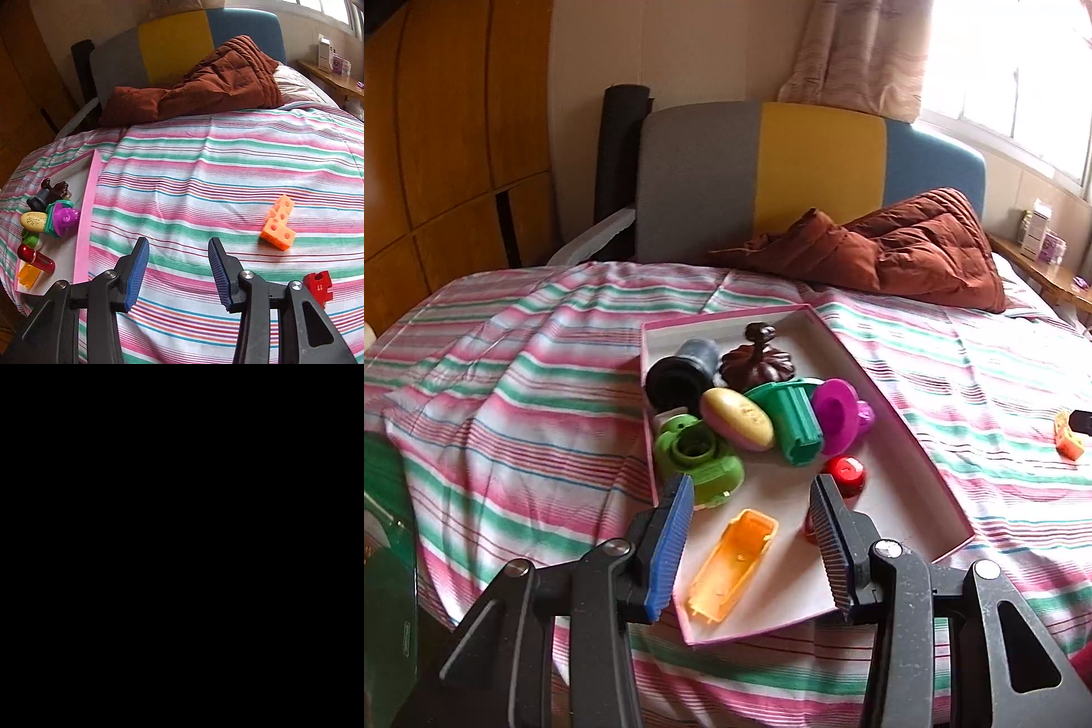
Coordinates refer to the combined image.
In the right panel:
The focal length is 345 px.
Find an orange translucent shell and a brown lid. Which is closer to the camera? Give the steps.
Orange translucent shell: pixel (735, 566), depth ≈ 18.6 cm
Brown lid: pixel (758, 361), depth ≈ 28.0 cm
Comparison: 18.6 < 28.0
Closer to the camera: orange translucent shell
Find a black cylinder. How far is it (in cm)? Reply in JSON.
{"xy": [673, 381], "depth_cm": 25.8}
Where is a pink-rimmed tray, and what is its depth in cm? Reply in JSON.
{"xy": [893, 425], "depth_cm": 25.8}
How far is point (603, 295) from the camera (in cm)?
44.5
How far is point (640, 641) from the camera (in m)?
0.15
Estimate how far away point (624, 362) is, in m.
0.34
